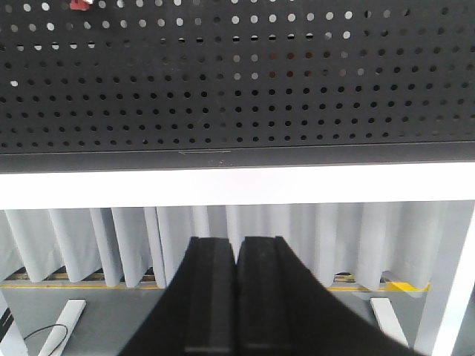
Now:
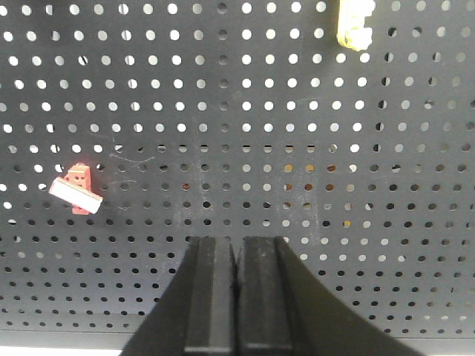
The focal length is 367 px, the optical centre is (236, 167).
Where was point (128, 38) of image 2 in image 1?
out of view
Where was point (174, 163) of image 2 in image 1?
out of view
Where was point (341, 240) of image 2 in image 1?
[325, 34]
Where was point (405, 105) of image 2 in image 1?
out of view
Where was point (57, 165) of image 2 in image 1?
out of view
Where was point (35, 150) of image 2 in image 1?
out of view
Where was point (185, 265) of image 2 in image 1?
on the gripper
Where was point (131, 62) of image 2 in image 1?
out of view
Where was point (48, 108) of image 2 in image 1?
out of view
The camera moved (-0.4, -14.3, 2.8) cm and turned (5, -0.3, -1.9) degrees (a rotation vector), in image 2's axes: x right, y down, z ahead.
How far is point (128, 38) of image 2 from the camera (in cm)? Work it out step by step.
Same point in image 1: out of view, so can't triangulate
Depth by eye ≈ 24.6 cm
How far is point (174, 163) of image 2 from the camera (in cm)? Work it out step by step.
Same point in image 1: out of view, so can't triangulate
Depth by eye ≈ 27.9 cm
